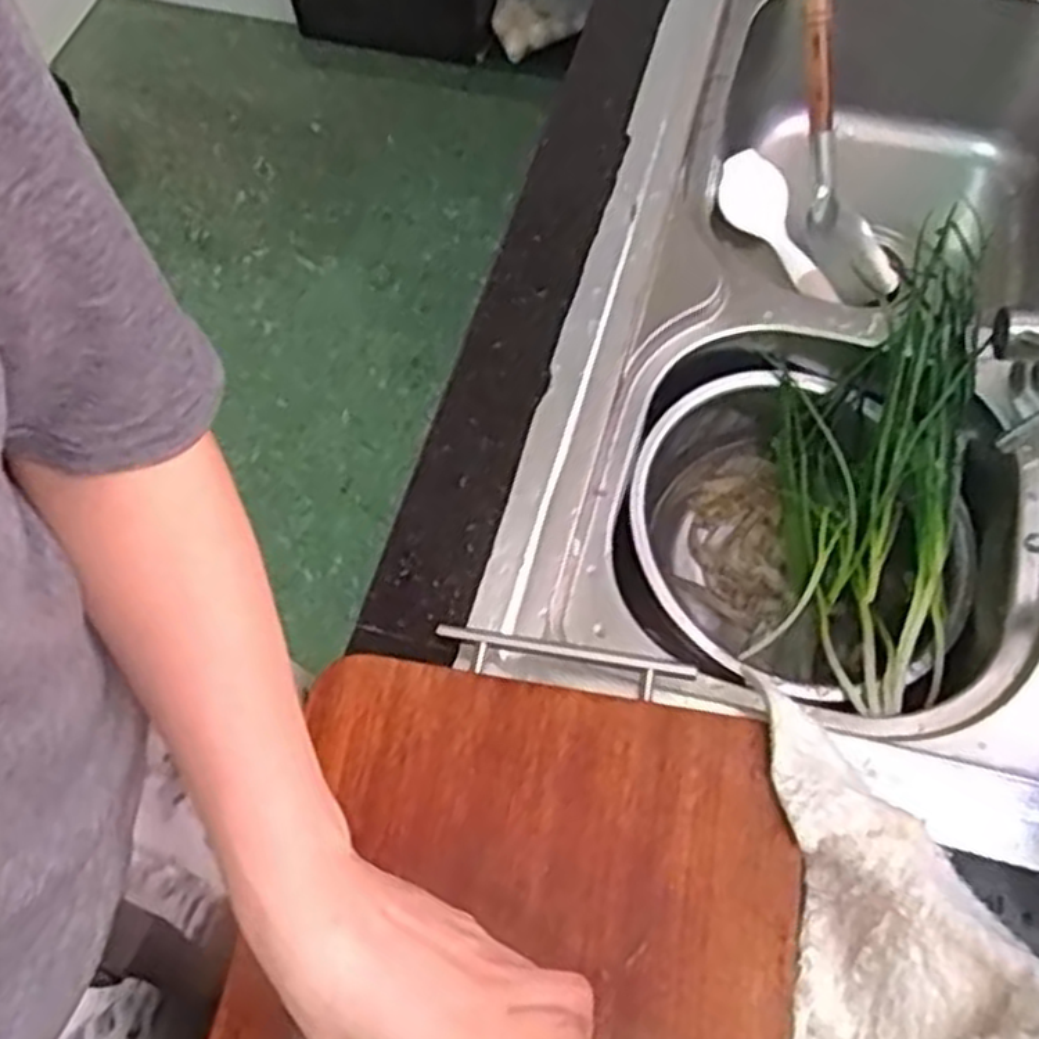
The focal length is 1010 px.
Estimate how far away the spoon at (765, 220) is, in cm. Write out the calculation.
Edges: (745, 149), (813, 298)
Actual size parallel to the image plane ~ 15.1 cm
Size in pixels = sqrt((813 - 745)**2 + (298 - 149)**2) = 164 px
Distance from the camera = focal length * actual size / size in pixels = 1010 * 15.1 / 164 = 93.0 cm
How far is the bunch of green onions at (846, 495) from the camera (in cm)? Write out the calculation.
Edges: (951, 210), (884, 716)
Actual size parallel to the image plane ~ 36.8 cm
Size in pixels = sqrt((951 - 884)**2 + (716 - 210)**2) = 510 px
Distance from the camera = focal length * actual size / size in pixels = 1010 * 36.8 / 510 = 72.9 cm
